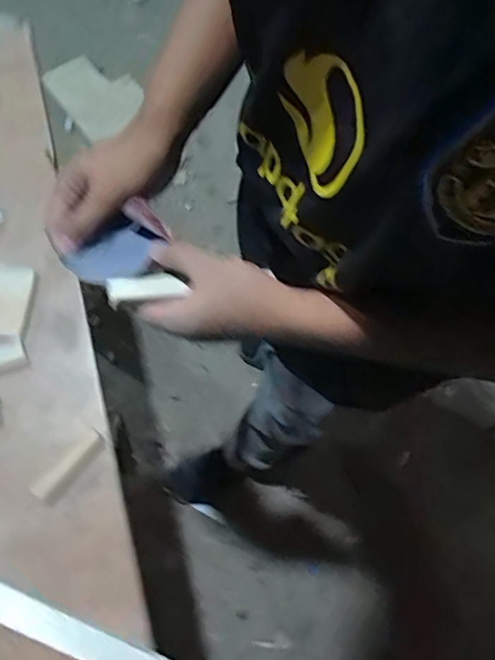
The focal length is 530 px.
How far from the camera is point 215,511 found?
1297 mm

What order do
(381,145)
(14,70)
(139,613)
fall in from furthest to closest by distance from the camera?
(14,70) > (139,613) > (381,145)

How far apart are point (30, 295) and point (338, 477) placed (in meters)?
0.947

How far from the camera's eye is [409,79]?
23.2cm

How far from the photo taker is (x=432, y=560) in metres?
1.274

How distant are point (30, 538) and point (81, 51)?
151.4 centimetres

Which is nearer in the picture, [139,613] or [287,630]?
[139,613]

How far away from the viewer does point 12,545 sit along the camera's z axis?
595 millimetres

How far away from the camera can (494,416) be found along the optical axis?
1346 mm

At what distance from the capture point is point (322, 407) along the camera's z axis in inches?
27.08

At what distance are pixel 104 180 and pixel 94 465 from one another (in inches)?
14.14

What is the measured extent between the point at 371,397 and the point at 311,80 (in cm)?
41.3

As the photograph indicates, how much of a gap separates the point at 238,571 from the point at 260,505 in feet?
0.526

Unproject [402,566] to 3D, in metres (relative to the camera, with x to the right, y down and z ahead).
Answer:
(0.371, 0.566, 1.275)

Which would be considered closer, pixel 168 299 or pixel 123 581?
pixel 168 299

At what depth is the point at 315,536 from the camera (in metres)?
1.313

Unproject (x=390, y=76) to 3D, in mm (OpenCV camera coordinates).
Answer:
(65, -116, 245)

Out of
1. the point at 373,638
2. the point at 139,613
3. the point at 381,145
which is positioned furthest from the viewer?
the point at 373,638

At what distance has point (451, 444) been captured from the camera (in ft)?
4.427

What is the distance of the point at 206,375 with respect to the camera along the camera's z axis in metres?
1.392

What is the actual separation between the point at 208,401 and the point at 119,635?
816mm

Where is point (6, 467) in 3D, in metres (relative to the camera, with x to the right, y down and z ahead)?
(-0.285, 0.163, 0.630)

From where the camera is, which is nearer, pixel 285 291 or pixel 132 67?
pixel 285 291
